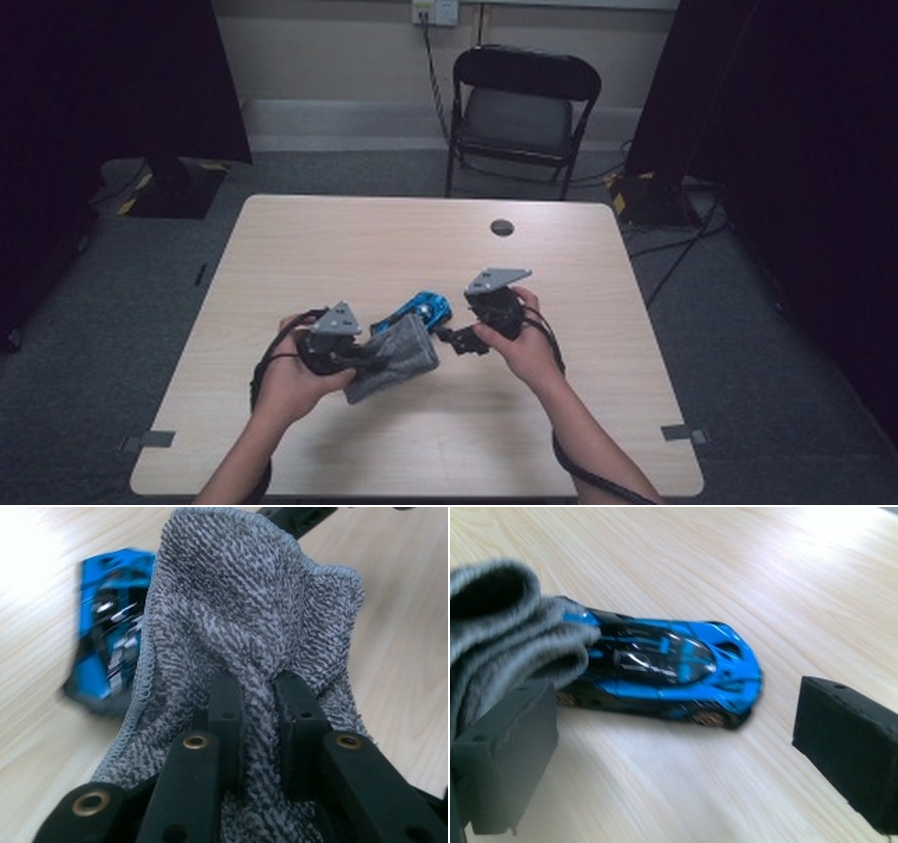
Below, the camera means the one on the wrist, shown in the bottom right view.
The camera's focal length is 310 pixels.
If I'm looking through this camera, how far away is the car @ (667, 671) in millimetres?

179 mm

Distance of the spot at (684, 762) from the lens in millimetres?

176 mm

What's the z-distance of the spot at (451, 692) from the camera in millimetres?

111 mm

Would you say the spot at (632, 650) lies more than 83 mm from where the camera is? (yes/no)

yes

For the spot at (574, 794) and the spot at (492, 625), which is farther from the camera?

the spot at (574, 794)

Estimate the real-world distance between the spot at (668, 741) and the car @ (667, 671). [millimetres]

42 mm

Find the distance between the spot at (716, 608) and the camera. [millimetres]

248 mm

